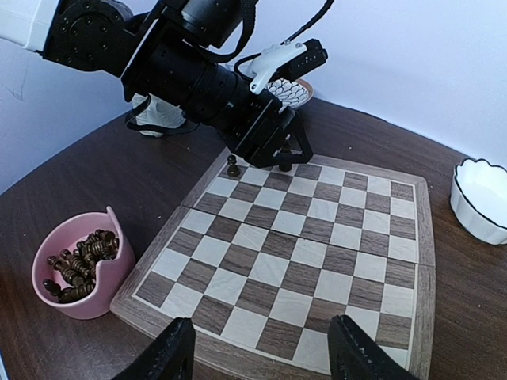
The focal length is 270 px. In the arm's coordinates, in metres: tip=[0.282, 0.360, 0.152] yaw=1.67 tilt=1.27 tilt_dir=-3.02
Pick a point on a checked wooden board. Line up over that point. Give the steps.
Checked wooden board: at (266, 253)
Going straight down, the gripper lands at: (273, 376)
Gap right in the image ≈ -0.003 m
Gap up in the image ≈ 0.115 m
Image right, in the arm's axes = (cos(yaw), sin(yaw)) = (cos(1.67), sin(1.67)) = (-0.099, 0.995)
Image up, in the arm's axes = (-sin(yaw), cos(yaw)) = (-0.995, -0.099)
Move = gap right × image right + gap up × image up = -0.003 × (-0.099, 0.995) + 0.115 × (-0.995, -0.099) = (-0.114, -0.014) m
Goal = tip + move = (0.282, 0.360) + (-0.114, -0.014) = (0.168, 0.346) m
Distance to move = √((-0.114)² + (-0.014)²) = 0.115 m
Lined up before moving (within 0.02 m)? 0.115 ≥ 0.02, so no
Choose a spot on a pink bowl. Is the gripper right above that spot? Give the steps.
Pink bowl: at (74, 229)
Going straight down, the gripper lands at: (273, 376)
Gap right in the image ≈ -0.243 m
Gap up in the image ≈ 0.146 m
Image right, in the arm's axes = (cos(yaw), sin(yaw)) = (cos(1.67), sin(1.67)) = (-0.099, 0.995)
Image up, in the arm's axes = (-sin(yaw), cos(yaw)) = (-0.995, -0.099)
Move = gap right × image right + gap up × image up = -0.243 × (-0.099, 0.995) + 0.146 × (-0.995, -0.099) = (-0.121, -0.256) m
Goal = tip + move = (0.282, 0.360) + (-0.121, -0.256) = (0.161, 0.104) m
Distance to move = √((-0.121)² + (-0.256)²) = 0.283 m
Lined up (within 0.02 m)? 0.283 ≥ 0.02, so no
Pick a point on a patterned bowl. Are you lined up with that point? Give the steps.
Patterned bowl: at (479, 182)
Going straight down, the gripper lands at: (273, 376)
Gap right in the image ≈ 0.324 m
Gap up in the image ≈ 0.205 m
Image right, in the arm's axes = (cos(yaw), sin(yaw)) = (cos(1.67), sin(1.67)) = (-0.099, 0.995)
Image up, in the arm's axes = (-sin(yaw), cos(yaw)) = (-0.995, -0.099)
Move = gap right × image right + gap up × image up = 0.324 × (-0.099, 0.995) + 0.205 × (-0.995, -0.099) = (-0.236, 0.302) m
Goal = tip + move = (0.282, 0.360) + (-0.236, 0.302) = (0.046, 0.662) m
Distance to move = √((-0.236)² + 0.302²) = 0.383 m
Lined up (within 0.02 m)? 0.383 ≥ 0.02, so no
